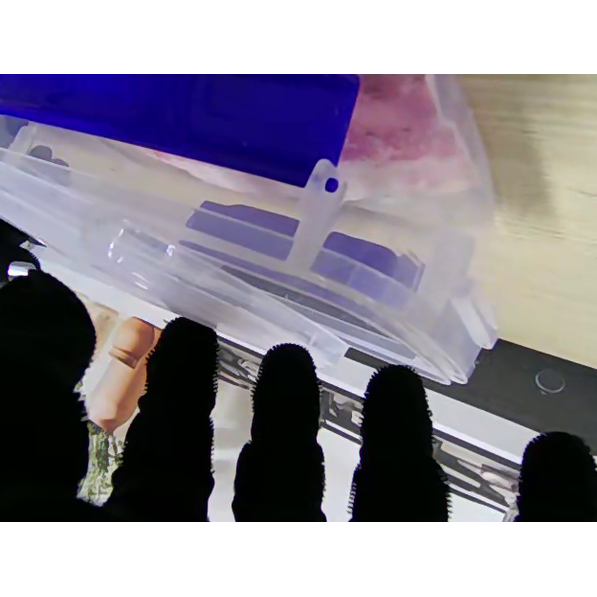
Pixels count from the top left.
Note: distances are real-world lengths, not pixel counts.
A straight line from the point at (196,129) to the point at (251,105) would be 0.7 inches long.
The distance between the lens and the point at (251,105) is 5.1 inches.
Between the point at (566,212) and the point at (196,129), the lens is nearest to the point at (196,129).
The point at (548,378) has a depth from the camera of 19.5 inches.
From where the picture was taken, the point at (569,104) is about 5.4 inches away.
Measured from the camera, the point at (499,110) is 5.9 inches away.
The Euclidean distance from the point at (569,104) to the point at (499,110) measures 0.7 inches.
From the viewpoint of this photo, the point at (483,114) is 6.1 inches away.
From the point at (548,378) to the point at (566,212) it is 13.3 inches.
